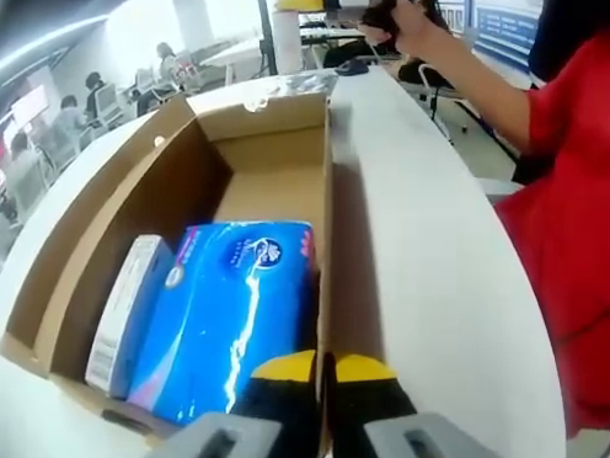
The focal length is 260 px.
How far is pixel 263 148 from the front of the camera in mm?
294

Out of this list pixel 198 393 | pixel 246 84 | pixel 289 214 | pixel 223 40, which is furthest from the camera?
pixel 223 40

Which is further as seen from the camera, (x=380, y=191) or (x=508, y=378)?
(x=380, y=191)

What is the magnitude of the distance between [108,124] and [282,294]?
378.0 centimetres

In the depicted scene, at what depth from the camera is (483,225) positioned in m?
0.209

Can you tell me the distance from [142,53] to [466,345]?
4956 mm

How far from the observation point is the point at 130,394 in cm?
10.0

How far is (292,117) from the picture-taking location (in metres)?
0.269

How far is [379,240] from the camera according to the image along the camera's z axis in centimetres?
22.0

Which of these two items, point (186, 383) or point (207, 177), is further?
point (207, 177)

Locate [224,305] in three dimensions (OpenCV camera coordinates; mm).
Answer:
(-43, 41, 130)

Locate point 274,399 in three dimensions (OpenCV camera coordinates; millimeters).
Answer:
(-10, 54, 70)

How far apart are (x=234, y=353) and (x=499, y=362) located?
17.6cm

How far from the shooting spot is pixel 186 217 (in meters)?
0.245

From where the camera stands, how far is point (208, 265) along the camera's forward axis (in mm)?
150

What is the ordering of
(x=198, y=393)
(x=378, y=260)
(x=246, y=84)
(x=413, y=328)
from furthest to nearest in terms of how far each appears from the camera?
(x=246, y=84) > (x=378, y=260) > (x=413, y=328) > (x=198, y=393)

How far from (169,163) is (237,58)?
1953 mm

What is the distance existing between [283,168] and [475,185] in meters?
0.228

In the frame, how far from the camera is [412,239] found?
0.214 m

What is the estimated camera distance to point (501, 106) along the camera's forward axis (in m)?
0.274

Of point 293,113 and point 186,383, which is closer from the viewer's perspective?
point 186,383

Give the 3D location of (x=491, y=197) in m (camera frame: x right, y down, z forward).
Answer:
(0.318, -0.058, 0.359)

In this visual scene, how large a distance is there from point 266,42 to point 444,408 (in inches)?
41.66
